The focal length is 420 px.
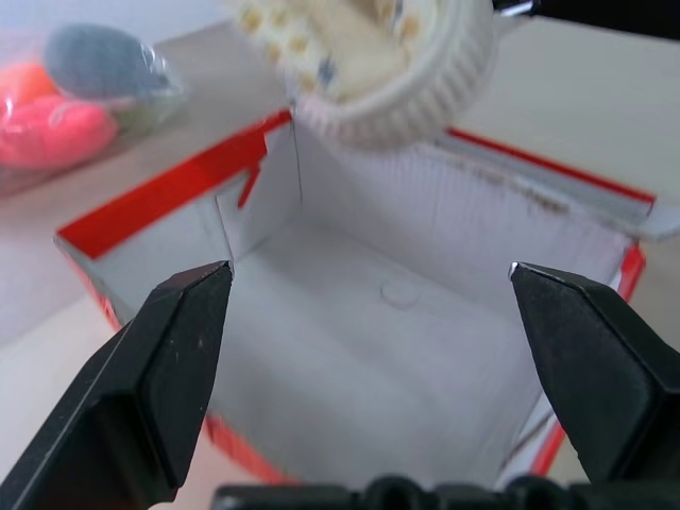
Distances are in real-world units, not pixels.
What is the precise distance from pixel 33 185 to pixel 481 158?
1.135ft

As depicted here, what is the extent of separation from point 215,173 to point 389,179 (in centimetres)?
9.9

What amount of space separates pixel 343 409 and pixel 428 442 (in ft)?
0.137

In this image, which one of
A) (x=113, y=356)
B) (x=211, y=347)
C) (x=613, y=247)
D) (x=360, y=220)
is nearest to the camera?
(x=113, y=356)

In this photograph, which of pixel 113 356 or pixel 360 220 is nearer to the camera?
pixel 113 356

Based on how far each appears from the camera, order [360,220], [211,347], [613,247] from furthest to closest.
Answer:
[360,220], [613,247], [211,347]

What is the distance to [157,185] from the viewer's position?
0.210 meters

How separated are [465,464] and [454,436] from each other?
0.013 meters

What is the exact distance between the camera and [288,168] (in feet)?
0.914

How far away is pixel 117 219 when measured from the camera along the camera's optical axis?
19.9 centimetres

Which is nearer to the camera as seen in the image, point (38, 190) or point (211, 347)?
point (211, 347)

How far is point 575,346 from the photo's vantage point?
77mm

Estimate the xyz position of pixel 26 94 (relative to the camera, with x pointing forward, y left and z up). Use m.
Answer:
(0.328, 0.248, 0.129)

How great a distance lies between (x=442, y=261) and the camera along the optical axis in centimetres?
24.6

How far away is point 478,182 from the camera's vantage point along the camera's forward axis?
0.664 feet

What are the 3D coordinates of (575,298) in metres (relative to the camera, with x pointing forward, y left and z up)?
(0.078, -0.044, -0.008)

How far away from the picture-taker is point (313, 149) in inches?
10.51

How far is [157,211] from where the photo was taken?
0.215m

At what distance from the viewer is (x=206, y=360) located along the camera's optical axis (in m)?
0.083

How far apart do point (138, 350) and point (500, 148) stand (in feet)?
0.631

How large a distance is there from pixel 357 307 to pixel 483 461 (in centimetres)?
10.3

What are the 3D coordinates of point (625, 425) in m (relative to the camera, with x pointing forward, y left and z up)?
(0.063, -0.044, -0.026)

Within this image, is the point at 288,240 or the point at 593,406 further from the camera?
the point at 288,240
